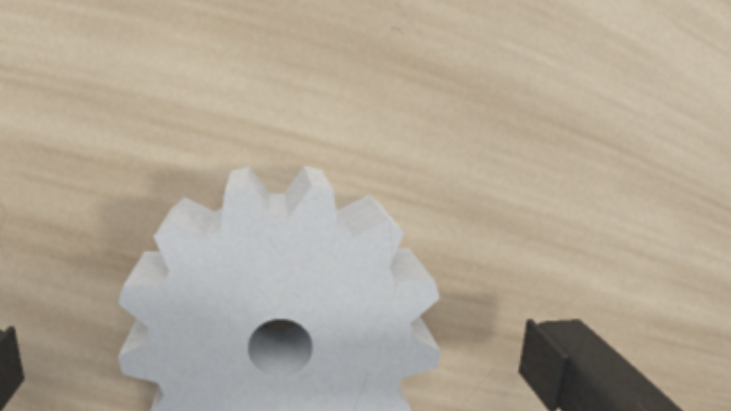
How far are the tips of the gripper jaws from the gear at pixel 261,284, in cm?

1.6 cm from the fingertips.

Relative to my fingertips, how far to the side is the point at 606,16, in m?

Maybe 0.068 m to the right.

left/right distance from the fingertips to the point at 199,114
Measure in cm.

Roughly 1.3 cm to the left for the point at 199,114.

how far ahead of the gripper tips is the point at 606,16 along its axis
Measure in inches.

Close to 0.5 in.

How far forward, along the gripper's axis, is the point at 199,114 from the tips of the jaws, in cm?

The point at 199,114 is 1.3 cm ahead.

